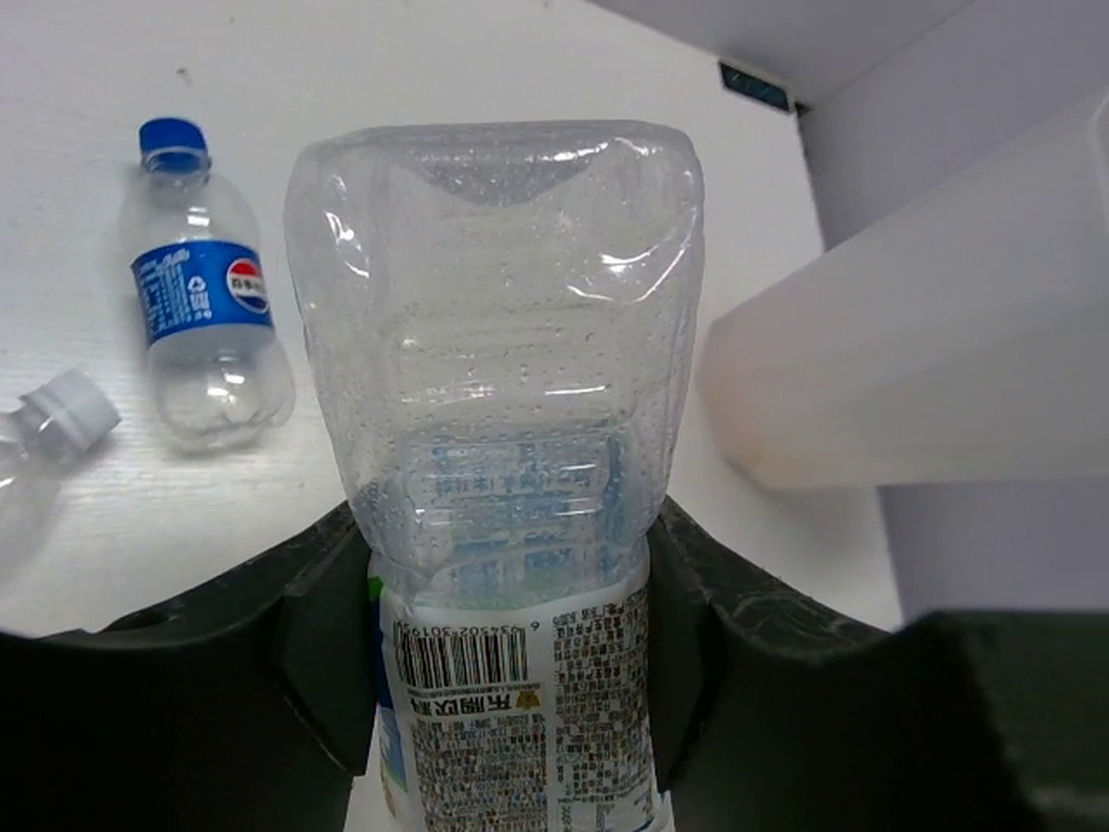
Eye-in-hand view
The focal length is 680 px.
How far into the scene is the blue-capped bottle, counting from the camera? Approximately 0.325 m.
Planning a pinch grasp: is the blue-capped bottle narrower than the 0.03 m finger gap? Answer yes or no. No.
Okay, and how long is the blue-capped bottle? Approximately 0.163 m.
